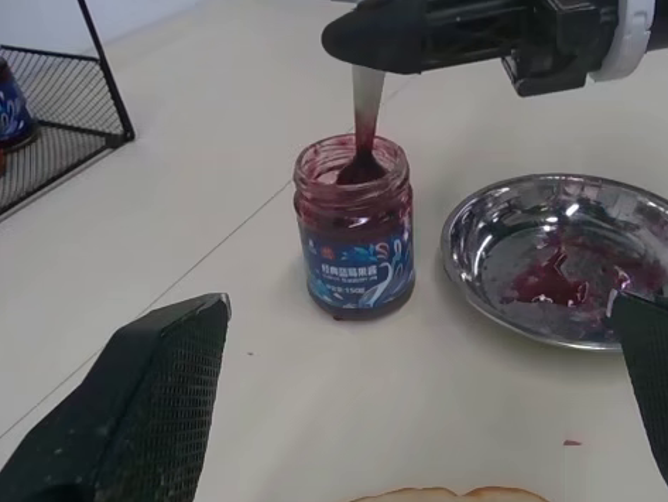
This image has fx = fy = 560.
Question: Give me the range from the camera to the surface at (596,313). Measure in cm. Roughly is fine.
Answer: About 26 cm.

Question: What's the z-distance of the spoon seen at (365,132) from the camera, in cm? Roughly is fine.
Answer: About 25 cm.

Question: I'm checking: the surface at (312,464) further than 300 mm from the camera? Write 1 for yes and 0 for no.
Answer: 0

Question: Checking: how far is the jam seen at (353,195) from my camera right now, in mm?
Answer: About 235 mm.

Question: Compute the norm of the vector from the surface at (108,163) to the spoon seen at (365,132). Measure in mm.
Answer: About 274 mm.

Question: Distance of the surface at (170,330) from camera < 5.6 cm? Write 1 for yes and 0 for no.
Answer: 0

